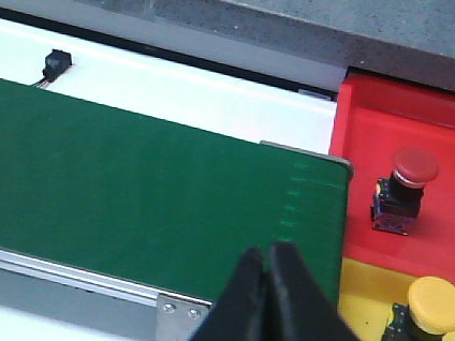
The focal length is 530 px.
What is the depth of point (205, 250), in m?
0.348
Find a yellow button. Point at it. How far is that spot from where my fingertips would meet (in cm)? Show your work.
Where the fingertips would meet: pixel (277, 288), depth ≈ 11.7 cm
Yellow button: pixel (437, 305), depth ≈ 33.8 cm
Forward = object depth − fingertip depth = 33.8 − 11.7 = 22.1 cm
Right of the fingertips ≈ 10.7 cm
Down from the fingertips ≈ 7.1 cm
Total distance = √(forward² + right² + down²) = √(22.1² + 10.7² + 7.1²) = 25.6 cm
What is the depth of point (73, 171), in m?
0.378
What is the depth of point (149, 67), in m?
0.596
